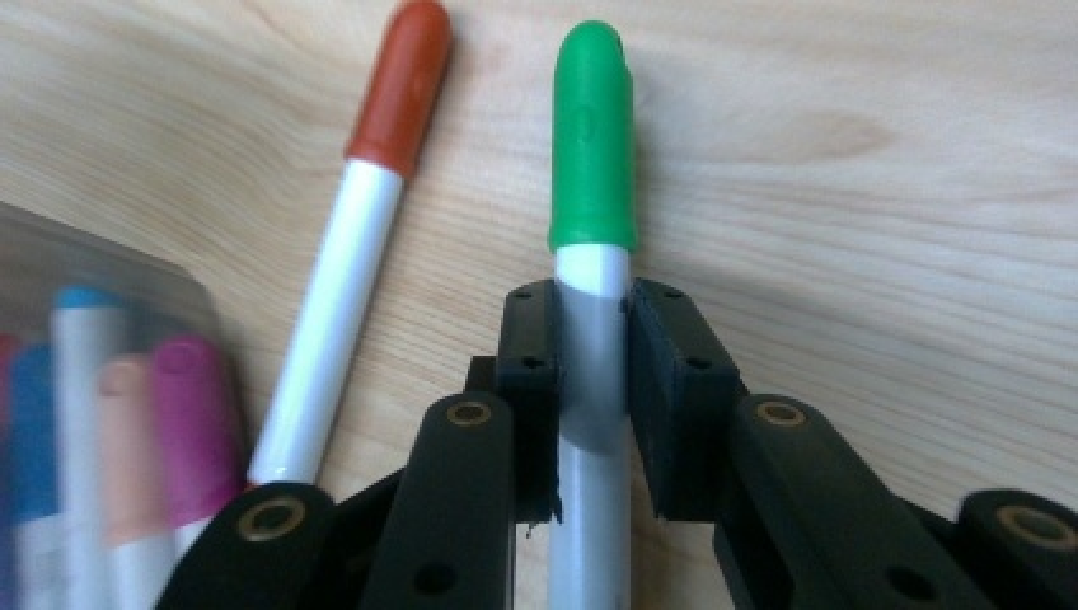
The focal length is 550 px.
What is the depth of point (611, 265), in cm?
9.6
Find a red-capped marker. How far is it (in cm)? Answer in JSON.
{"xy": [369, 204], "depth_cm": 13.4}
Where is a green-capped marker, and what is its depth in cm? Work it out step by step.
Pixel: (593, 153)
Opposite edges: (552, 135), (631, 135)
Size in pixels = 631 - 552 = 79 px
True size: about 1.4 cm
Distance = focal length * true size / size in pixels = 550 * 1.4 / 79 = 9.7 cm
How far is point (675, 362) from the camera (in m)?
0.074
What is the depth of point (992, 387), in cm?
10.3
